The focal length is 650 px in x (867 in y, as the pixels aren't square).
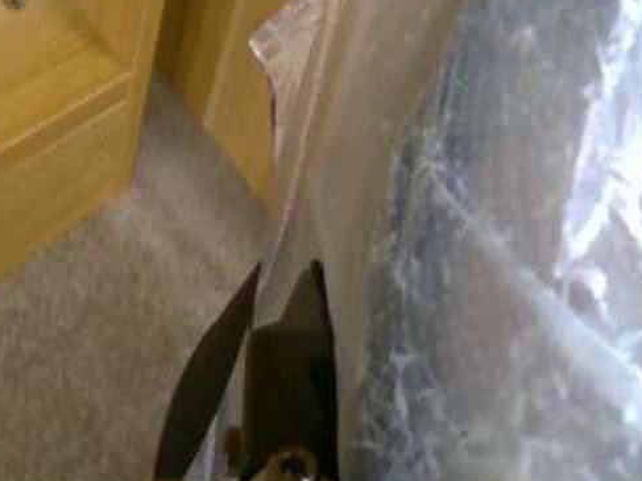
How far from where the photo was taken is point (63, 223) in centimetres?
43.3

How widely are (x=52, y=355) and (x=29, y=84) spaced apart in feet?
0.408

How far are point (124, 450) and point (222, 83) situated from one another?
0.240 metres

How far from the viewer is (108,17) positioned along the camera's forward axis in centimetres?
41.9

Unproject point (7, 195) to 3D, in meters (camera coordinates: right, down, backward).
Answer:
(-0.185, -0.020, -0.370)

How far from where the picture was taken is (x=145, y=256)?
1.515 feet

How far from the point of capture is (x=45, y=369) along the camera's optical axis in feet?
1.267

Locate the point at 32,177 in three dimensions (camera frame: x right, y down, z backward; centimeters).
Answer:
(-17.5, -2.9, -38.1)

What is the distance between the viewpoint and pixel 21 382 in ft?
1.232

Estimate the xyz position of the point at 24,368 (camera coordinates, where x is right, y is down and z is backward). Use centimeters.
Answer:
(-18.3, 5.9, -38.0)

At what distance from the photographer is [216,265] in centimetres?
48.9

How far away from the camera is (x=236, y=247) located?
0.507m

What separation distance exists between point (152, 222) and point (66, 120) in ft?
0.352

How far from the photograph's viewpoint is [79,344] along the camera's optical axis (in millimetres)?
404

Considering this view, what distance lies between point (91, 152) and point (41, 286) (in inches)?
2.93

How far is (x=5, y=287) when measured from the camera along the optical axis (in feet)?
1.315

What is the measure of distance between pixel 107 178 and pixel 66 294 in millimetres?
72
